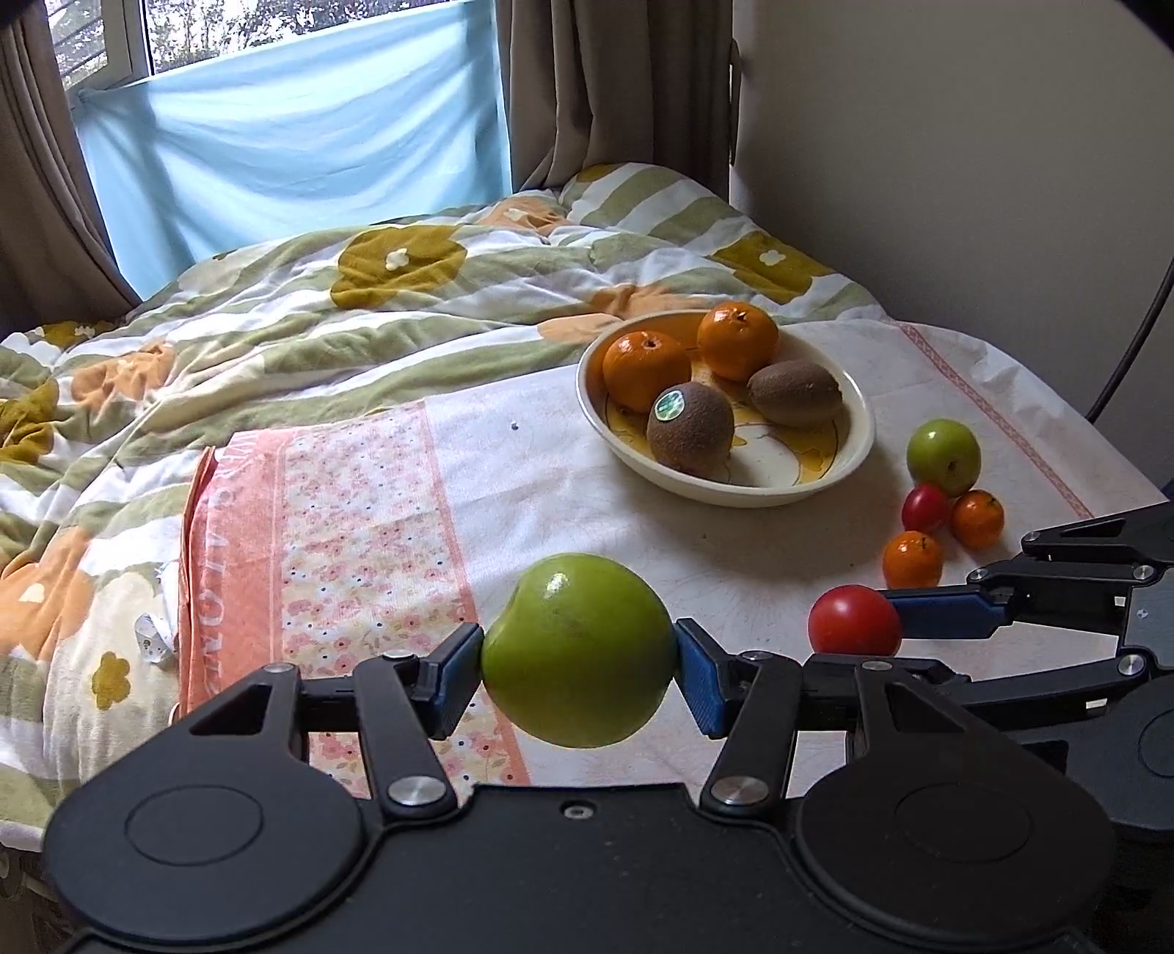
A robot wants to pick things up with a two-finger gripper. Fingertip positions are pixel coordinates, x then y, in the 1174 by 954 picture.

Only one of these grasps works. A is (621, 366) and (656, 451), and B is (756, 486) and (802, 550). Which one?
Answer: B

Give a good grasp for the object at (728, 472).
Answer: [[572, 374], [699, 391]]

